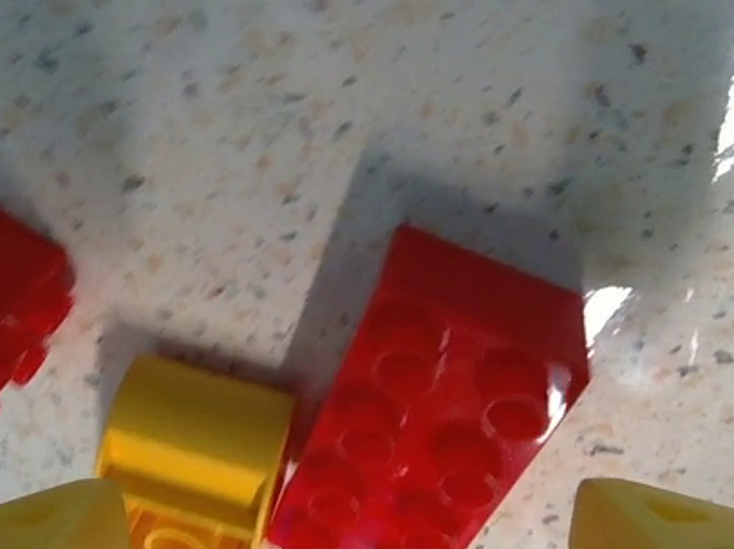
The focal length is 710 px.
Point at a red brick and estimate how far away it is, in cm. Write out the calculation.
Position in the image: (434, 416)
Edges: (329, 386), (525, 470)
Span in the image = sqrt((525 - 329)**2 + (470 - 386)**2) = 213 px
Actual span ~ 3.1 cm
Depth = focal length * actual span / span in the image = 710 * 3.1 / 213 = 10.3 cm
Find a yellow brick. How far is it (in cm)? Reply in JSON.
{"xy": [190, 483], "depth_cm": 12.4}
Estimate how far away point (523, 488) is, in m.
0.13
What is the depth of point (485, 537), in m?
0.14
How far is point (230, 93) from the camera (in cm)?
10.6
